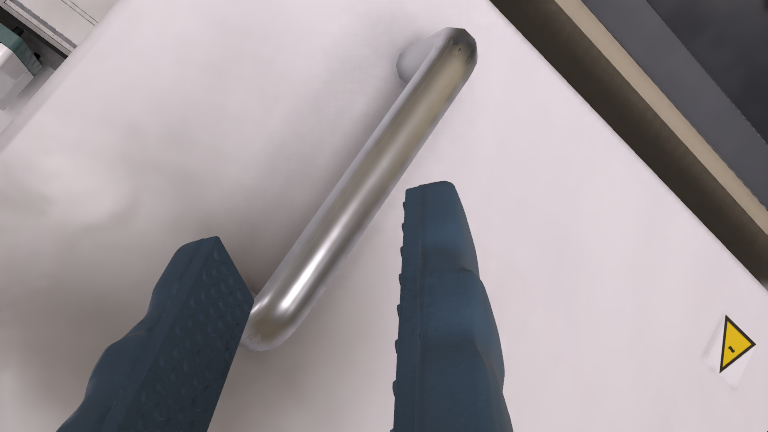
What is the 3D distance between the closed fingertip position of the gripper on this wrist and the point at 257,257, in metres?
0.118

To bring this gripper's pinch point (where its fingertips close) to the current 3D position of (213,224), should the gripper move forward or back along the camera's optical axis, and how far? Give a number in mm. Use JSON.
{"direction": "forward", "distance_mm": 94}

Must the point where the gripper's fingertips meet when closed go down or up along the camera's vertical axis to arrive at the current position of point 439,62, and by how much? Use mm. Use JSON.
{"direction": "up", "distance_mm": 58}

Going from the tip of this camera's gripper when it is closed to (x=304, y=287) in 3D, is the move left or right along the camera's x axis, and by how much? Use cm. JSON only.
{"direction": "left", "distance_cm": 3.3}

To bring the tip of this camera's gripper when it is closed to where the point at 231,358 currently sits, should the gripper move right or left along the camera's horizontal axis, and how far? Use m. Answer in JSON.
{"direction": "left", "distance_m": 0.042}

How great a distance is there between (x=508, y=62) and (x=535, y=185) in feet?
0.202

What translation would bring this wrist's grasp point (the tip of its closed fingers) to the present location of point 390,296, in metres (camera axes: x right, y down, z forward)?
(-0.004, 0.033, 0.124)

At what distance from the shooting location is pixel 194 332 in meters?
0.122

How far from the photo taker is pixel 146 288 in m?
0.221

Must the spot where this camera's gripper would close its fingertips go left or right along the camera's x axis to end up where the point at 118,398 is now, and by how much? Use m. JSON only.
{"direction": "left", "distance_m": 0.053}

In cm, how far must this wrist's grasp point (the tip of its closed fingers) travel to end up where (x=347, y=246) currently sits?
6.4

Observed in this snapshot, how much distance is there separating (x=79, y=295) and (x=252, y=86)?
4.03 inches

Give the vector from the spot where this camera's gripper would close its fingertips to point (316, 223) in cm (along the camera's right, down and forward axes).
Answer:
(-3.0, 0.0, 6.0)

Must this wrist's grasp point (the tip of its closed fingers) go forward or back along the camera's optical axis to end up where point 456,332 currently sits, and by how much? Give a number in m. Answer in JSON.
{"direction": "back", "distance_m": 0.048}

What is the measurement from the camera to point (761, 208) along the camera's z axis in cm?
34.2

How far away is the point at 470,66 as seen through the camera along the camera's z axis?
0.215 metres

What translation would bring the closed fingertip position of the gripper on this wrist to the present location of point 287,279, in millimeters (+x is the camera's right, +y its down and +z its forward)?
(-39, 18, 54)

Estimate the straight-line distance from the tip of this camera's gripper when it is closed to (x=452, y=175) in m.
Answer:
0.139

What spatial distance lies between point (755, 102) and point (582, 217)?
0.362 ft

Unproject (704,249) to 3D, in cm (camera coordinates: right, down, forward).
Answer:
(18.6, 1.9, 33.8)
